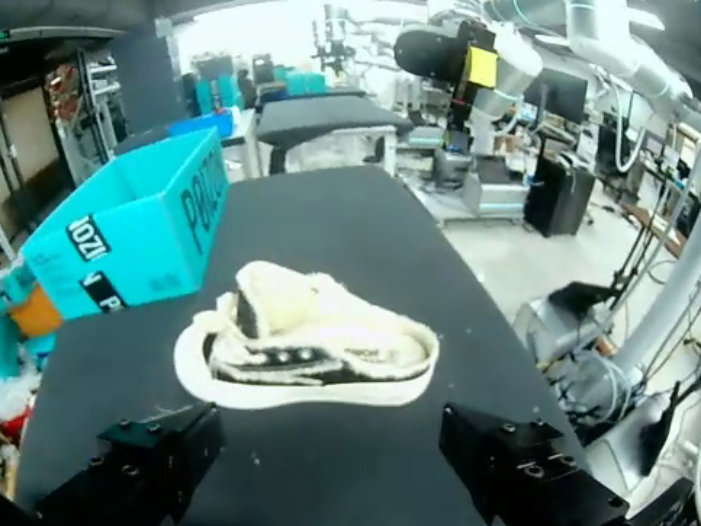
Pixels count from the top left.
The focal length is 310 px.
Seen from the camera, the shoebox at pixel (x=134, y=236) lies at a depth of 12.5 inches.
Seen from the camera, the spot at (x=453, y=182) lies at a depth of 90.5 inches.
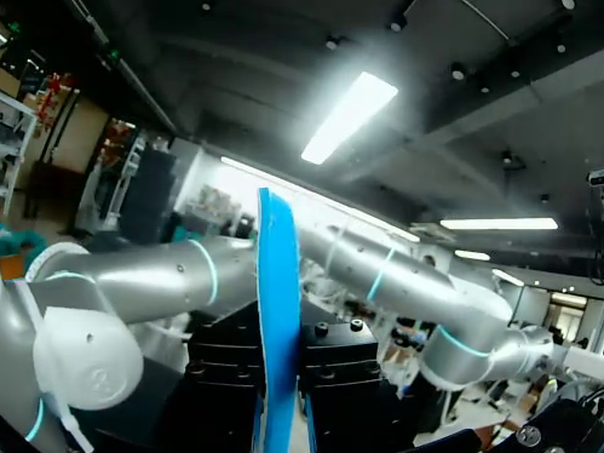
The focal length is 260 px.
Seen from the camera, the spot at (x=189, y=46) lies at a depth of 98.0 inches.
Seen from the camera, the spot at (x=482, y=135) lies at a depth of 90.9 inches.
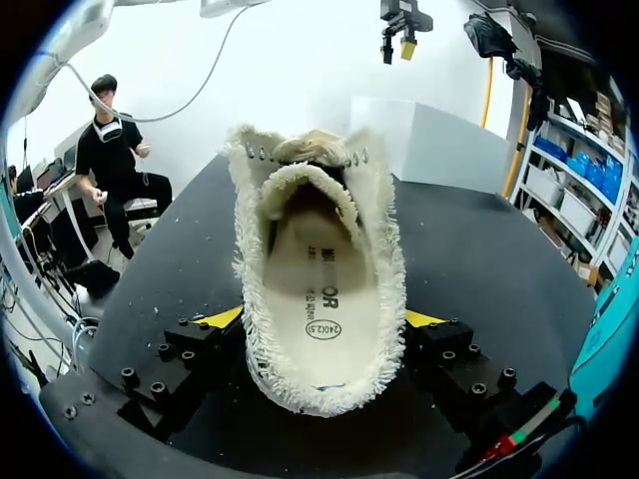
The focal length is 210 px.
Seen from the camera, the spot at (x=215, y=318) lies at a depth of 3.4 inches.
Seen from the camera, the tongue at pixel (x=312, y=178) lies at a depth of 4.3 inches.
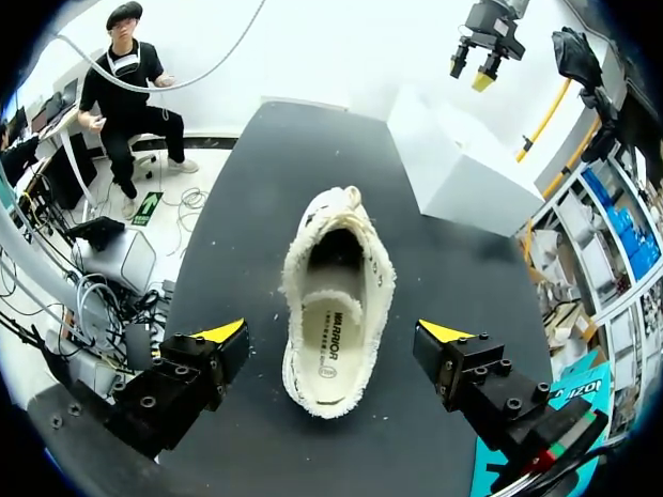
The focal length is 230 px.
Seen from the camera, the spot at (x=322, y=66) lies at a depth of 41.2 inches.
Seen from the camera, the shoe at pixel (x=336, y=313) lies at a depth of 9.1 inches.
